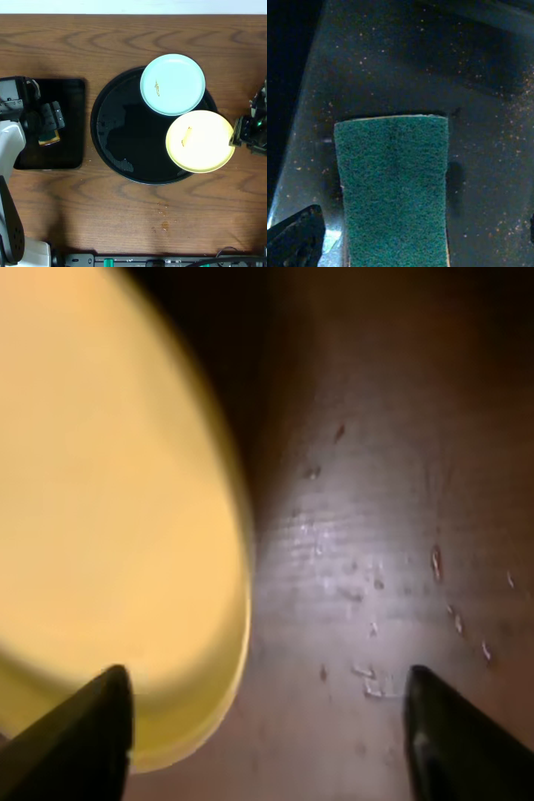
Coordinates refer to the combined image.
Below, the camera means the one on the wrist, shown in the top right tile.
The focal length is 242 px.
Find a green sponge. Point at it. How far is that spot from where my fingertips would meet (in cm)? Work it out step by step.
Where the fingertips would meet: at (426, 219), depth ≈ 9.5 cm
Green sponge: at (392, 184), depth ≈ 12.9 cm
Forward = object depth - fingertip depth = 12.9 - 9.5 = 3.4 cm
Right of the fingertips ≈ -1.8 cm
Down from the fingertips ≈ -0.6 cm
Distance = sqrt(forward^2 + right^2 + down^2) = sqrt(3.4^2 + (-1.8)^2 + (-0.6)^2) = 3.9 cm
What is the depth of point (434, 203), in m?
0.13
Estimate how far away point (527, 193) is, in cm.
15.6
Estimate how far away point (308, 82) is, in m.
0.14
